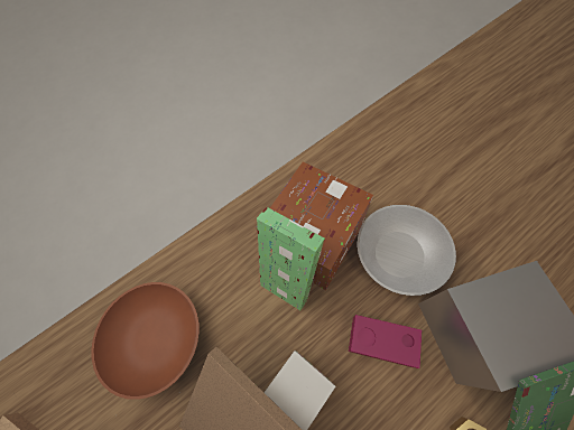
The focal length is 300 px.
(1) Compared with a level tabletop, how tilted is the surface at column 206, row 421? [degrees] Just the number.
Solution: 50
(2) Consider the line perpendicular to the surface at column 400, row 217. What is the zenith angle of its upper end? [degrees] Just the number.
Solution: 50
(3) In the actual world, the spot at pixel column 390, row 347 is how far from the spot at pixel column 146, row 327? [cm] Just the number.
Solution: 31.5
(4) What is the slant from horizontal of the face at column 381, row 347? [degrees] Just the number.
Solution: 1
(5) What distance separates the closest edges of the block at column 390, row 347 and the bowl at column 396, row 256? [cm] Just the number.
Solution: 3.6
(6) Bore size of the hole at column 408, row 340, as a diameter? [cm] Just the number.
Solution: 1.4
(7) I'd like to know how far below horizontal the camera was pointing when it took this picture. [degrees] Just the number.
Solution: 65
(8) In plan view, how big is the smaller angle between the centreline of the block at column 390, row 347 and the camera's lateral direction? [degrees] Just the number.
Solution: 13
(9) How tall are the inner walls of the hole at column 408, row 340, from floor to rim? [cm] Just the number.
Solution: 0.5
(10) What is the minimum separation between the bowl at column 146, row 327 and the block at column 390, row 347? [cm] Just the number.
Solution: 18.5
